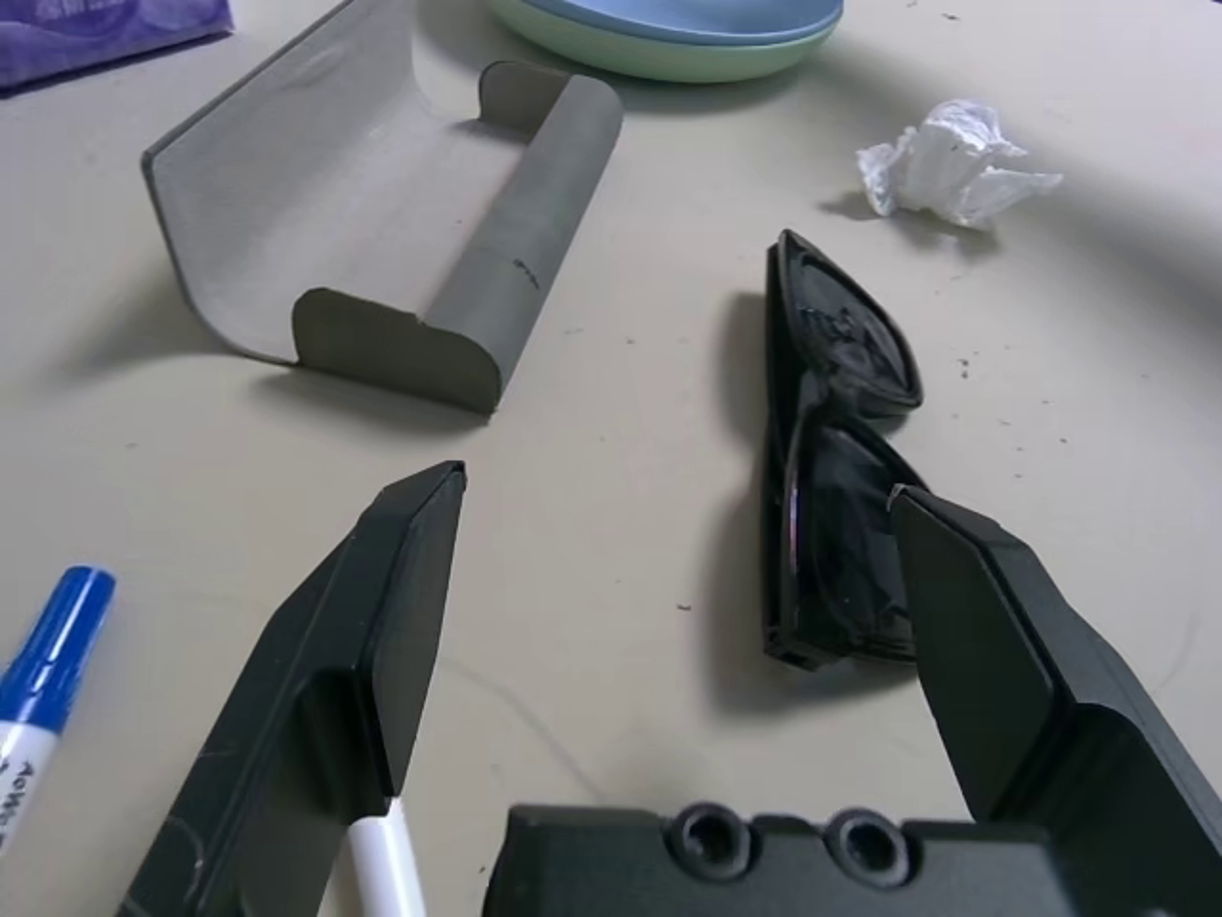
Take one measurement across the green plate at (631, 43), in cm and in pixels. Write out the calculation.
Physical size ≈ 13.2 cm
Edge pixels: (523, 35), (805, 56)
Apparent size = √((805 − 523)² + (56 − 35)²) = 283 px
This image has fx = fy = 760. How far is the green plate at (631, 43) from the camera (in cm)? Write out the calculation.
Distance = focal length × physical size ÷ apparent size = 760 × 13.2 ÷ 283 = 35.4 cm
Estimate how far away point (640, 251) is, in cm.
26.6
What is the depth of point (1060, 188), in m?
0.344
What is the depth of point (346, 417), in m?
0.201
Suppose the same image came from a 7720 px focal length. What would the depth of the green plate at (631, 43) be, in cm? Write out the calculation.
Distance = focal length × physical size ÷ apparent size = 7720 × 13.2 ÷ 283 = 360.1 cm
